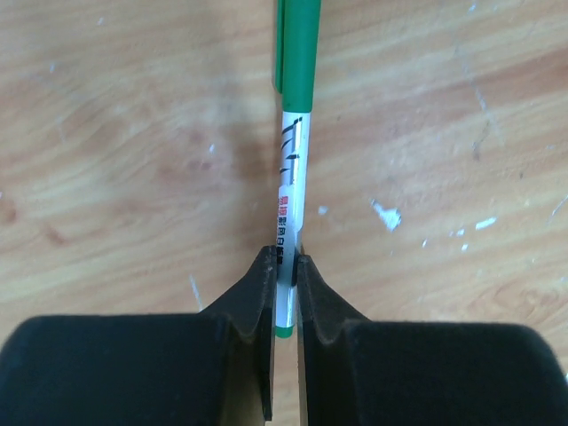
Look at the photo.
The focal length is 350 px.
Q1. I want to know how far the green marker at x=289, y=191 is from the camera.
A1. About 12.8 cm

Q2. Tell me the distance from the viewpoint to the green cap at x=298, y=44.
A2. About 11.2 cm

Q3. Give an estimate of the distance between the green cap at x=298, y=44 and the green marker at x=289, y=191.
A3. About 4.9 cm

Q4. Which is farther out, the spot at pixel x=304, y=297 or the spot at pixel x=186, y=192?
A4. The spot at pixel x=186, y=192

Q5. Depth to the spot at pixel x=202, y=115, please.
A5. About 13.1 cm

Q6. The spot at pixel x=287, y=319 is it farther from camera than the spot at pixel x=492, y=44?
A6. Yes

Q7. How much distance separates the camera from the spot at pixel x=37, y=197?
A7. About 14.3 cm

